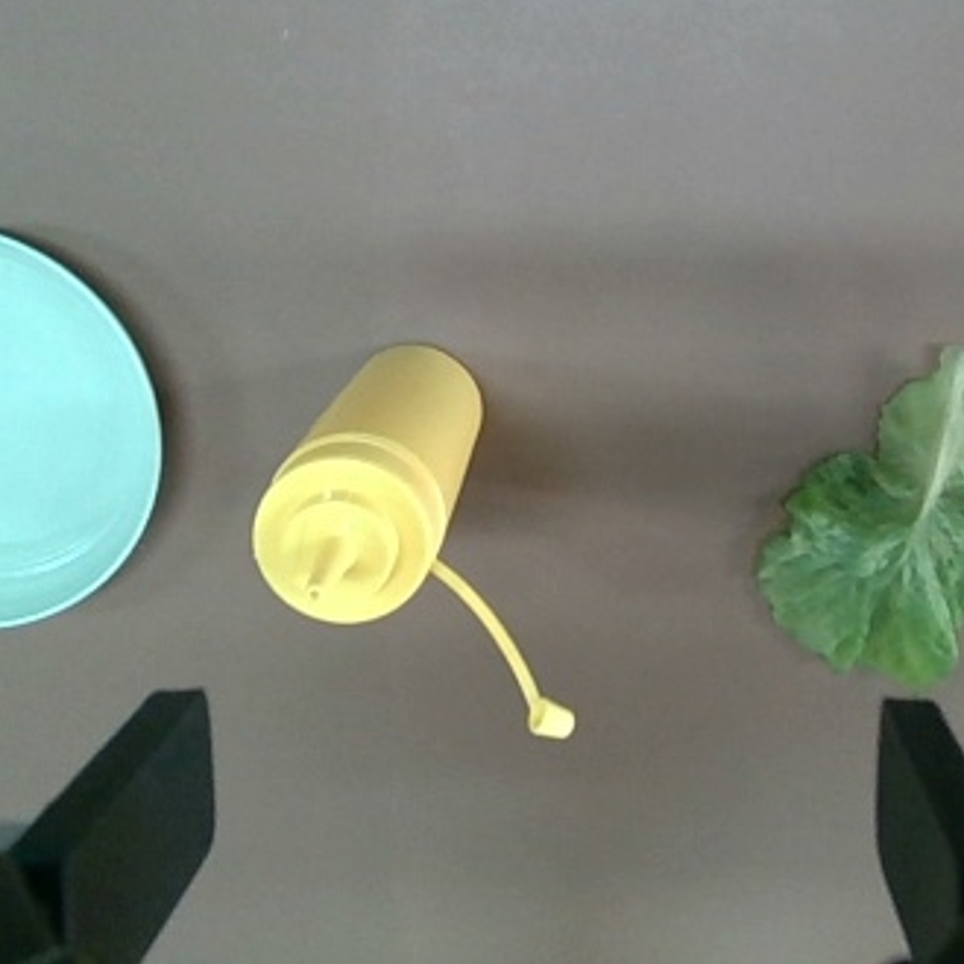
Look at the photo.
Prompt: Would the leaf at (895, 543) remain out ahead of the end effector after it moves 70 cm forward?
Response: no

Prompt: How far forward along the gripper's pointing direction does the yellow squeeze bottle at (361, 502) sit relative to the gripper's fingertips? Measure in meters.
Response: roughly 0.216 m

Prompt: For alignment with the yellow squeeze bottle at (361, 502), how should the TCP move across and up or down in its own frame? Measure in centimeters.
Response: left 7.8 cm / down 2.8 cm

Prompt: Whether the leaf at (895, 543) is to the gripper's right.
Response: yes

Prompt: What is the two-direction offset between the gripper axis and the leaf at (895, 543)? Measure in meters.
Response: right 0.141 m / down 0.093 m

